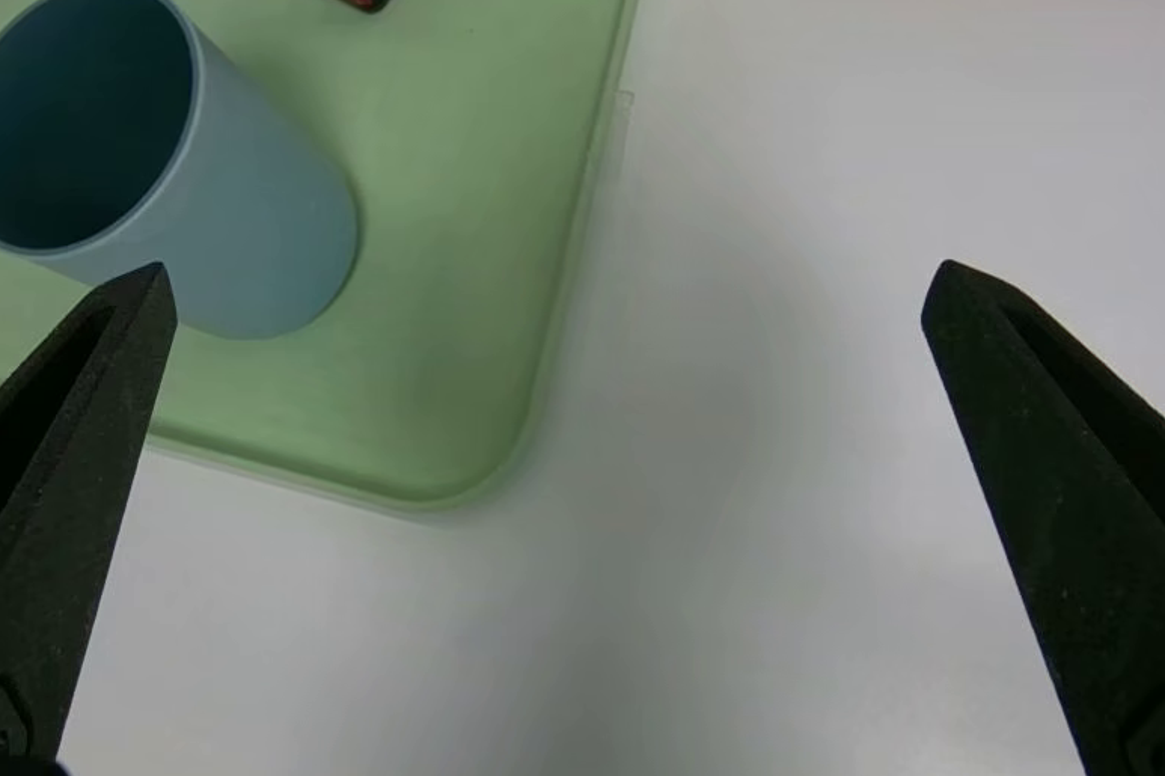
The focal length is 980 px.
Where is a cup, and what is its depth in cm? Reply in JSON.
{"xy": [134, 161], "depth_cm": 29.0}
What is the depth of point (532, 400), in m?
0.286
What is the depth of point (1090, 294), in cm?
25.1
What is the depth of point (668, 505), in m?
0.271
